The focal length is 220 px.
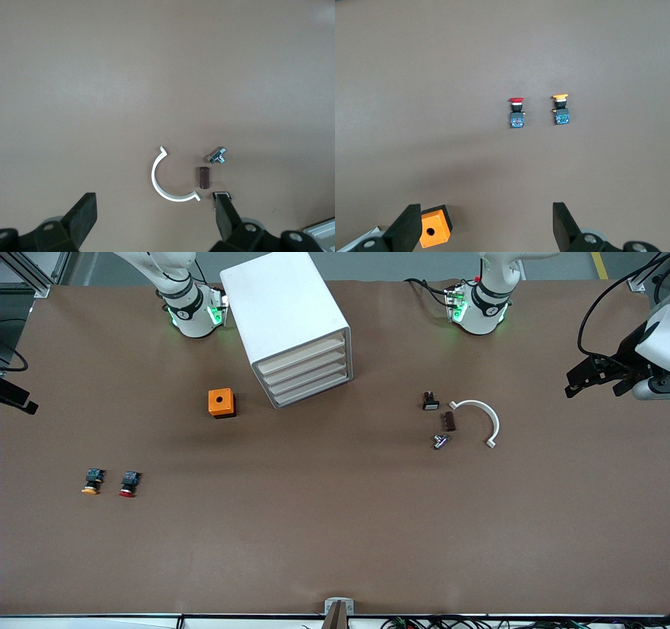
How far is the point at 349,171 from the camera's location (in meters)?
0.63

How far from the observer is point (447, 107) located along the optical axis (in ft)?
2.00

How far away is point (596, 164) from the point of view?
0.62 meters

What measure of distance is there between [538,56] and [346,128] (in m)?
0.56

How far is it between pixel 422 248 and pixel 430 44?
58.1cm

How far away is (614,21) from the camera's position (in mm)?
581

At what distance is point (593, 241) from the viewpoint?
0.10m

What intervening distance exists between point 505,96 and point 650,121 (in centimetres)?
40.0

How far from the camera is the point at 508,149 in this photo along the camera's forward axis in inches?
24.37

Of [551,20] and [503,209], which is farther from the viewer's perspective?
[503,209]

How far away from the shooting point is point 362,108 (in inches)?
24.11

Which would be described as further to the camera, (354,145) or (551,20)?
(354,145)

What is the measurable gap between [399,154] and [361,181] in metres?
0.14

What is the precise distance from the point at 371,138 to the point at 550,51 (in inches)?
21.60

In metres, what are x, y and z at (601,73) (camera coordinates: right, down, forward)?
(0.266, -0.141, 0.595)

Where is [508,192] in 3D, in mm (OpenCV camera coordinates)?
(18, 187, 631)

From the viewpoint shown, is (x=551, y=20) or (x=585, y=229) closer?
(x=551, y=20)

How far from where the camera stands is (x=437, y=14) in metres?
0.58

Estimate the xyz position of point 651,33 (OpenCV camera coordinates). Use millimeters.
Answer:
(393, -244, 583)

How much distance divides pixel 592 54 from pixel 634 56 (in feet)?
0.37

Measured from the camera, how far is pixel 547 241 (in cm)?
64.5
